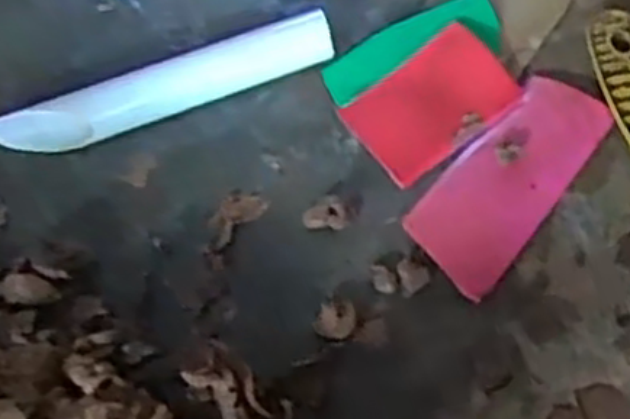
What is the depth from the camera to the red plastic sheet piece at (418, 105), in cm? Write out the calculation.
Edge pixels: (368, 152), (494, 54)
Physical size across the view: about 6.9 cm
Apparent size = sqrt((494 - 368)^2 + (152 - 54)^2) = 160 px
Focal length: about 1050 px
Depth = focal length * physical size / apparent size = 1050 * 6.9 / 160 = 45.3 cm
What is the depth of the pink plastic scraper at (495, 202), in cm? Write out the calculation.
Edge pixels: (579, 89), (437, 267)
Physical size across the view: about 9.5 cm
Apparent size = sqrt((579 - 437)^2 + (267 - 89)^2) = 228 px
Depth = focal length * physical size / apparent size = 1050 * 9.5 / 228 = 43.8 cm
